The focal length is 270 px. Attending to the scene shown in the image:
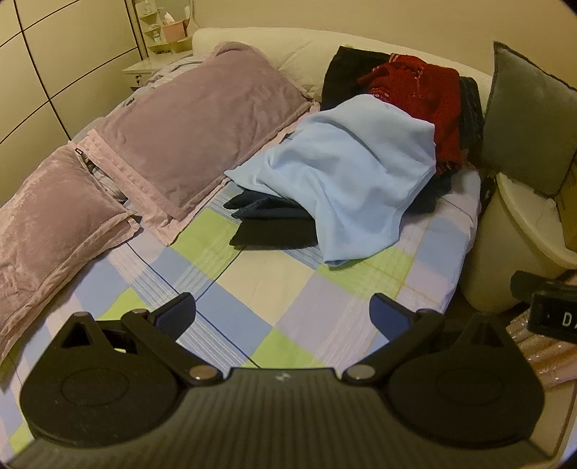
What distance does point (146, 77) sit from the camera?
1.50m

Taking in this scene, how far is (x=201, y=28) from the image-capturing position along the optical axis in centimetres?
136.7

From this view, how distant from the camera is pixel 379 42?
0.86 metres

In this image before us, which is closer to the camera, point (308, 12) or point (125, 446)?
point (125, 446)

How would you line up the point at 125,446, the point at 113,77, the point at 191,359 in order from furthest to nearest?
the point at 113,77 > the point at 191,359 > the point at 125,446

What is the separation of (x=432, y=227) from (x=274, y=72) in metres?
0.92

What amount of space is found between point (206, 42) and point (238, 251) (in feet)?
4.55

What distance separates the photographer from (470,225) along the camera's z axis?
0.65 metres

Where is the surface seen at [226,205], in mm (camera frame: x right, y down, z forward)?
(-156, -93, 750)

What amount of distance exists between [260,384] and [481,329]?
80 mm

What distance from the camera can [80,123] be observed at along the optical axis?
1.49 meters

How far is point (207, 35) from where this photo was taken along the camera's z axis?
1259mm

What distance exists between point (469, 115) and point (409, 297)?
612 mm

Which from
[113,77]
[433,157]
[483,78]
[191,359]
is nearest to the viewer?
[191,359]

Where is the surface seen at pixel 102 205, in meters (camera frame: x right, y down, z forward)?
(-0.527, -0.096, 0.666)

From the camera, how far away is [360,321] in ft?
1.75

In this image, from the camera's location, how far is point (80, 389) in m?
0.05

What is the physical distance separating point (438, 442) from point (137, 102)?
1.10 metres

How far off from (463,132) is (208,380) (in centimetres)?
89.3

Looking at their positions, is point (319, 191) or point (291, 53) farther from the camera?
point (291, 53)

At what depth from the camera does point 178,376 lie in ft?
0.21

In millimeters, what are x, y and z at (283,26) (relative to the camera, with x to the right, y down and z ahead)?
(9, -1117, 1114)

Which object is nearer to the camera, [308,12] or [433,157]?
[433,157]
